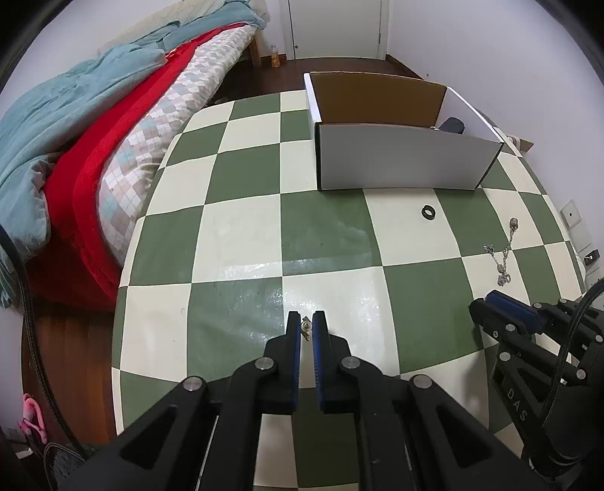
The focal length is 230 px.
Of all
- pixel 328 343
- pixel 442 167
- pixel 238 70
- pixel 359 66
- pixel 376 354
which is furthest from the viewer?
pixel 238 70

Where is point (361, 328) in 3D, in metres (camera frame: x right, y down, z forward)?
(0.039, 0.049, 0.150)

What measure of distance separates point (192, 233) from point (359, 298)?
6.11 inches

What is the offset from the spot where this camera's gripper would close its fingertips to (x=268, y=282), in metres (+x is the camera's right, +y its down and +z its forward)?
(-0.026, -0.016, 0.039)

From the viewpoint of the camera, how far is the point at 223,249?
0.18 metres

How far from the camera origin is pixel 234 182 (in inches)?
8.66

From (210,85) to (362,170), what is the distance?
55.9 centimetres

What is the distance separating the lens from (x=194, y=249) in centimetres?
18.7

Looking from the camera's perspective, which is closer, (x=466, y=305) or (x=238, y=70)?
(x=466, y=305)

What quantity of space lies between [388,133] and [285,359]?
162 millimetres

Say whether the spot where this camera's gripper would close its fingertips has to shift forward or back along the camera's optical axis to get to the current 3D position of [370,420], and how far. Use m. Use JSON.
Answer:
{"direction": "back", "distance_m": 0.085}

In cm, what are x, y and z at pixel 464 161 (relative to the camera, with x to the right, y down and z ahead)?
(14.9, -8.9, 16.3)

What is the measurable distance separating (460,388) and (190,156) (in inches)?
14.52

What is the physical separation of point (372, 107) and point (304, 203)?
0.16 metres

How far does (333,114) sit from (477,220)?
204 mm

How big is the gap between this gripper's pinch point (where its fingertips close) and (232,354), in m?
0.06

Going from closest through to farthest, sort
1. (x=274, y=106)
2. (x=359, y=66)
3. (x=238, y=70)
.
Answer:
(x=274, y=106) < (x=359, y=66) < (x=238, y=70)

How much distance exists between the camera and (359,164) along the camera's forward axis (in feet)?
0.58

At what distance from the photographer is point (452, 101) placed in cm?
19.1

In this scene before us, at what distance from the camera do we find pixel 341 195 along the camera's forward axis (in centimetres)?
20.2

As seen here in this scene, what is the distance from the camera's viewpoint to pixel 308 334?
15.1 cm

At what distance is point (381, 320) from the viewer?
0.498 ft

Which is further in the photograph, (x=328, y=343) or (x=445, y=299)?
(x=445, y=299)

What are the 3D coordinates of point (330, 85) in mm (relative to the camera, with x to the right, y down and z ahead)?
(29, -193, 207)

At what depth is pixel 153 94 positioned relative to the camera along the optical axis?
0.34 m

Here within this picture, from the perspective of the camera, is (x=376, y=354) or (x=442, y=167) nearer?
(x=376, y=354)

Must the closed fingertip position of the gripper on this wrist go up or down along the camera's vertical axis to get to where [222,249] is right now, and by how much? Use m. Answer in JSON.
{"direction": "up", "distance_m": 0.041}
